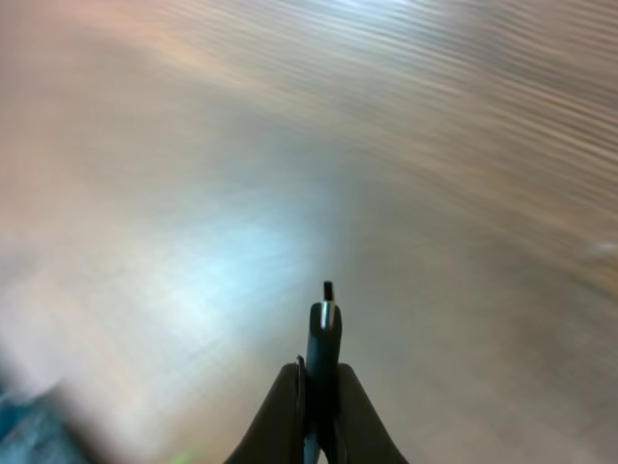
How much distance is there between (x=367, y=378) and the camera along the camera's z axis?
20.8 cm

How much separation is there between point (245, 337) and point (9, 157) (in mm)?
328

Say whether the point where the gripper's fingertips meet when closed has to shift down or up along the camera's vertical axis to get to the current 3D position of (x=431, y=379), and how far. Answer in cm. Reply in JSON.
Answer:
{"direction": "down", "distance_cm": 3.2}

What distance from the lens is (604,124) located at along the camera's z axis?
134mm

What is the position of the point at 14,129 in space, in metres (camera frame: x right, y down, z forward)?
(-0.274, -0.096, 0.393)

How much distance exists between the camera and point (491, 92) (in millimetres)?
153

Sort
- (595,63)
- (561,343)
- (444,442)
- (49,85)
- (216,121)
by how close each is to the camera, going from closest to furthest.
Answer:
(595,63) → (561,343) → (444,442) → (216,121) → (49,85)

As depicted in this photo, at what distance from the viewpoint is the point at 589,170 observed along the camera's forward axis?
139 mm

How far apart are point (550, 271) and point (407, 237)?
0.057 metres

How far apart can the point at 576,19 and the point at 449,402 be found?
15.6 cm

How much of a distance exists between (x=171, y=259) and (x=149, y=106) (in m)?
0.101

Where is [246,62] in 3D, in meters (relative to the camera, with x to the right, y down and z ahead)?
(-0.032, -0.088, 0.217)

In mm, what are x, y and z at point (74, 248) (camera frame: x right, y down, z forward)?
(-204, 14, 365)

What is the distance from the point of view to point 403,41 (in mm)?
168

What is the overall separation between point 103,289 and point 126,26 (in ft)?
0.666

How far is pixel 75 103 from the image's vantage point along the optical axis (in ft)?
1.060

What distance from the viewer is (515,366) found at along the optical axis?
16.5cm

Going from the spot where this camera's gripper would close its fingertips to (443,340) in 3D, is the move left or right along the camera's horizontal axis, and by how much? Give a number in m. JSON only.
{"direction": "right", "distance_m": 0.057}

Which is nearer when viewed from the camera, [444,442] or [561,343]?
[561,343]

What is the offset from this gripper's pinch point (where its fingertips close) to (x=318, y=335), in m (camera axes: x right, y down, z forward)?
(0.000, -0.013, -0.006)

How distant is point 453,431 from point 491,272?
7.7cm

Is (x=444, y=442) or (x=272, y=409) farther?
(x=444, y=442)

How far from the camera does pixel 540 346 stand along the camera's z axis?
0.518 ft

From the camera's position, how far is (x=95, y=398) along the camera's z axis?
0.397 meters

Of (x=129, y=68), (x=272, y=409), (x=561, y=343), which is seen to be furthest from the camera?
(x=129, y=68)

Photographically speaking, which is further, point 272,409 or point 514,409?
point 514,409

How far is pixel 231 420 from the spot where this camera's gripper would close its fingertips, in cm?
21.4
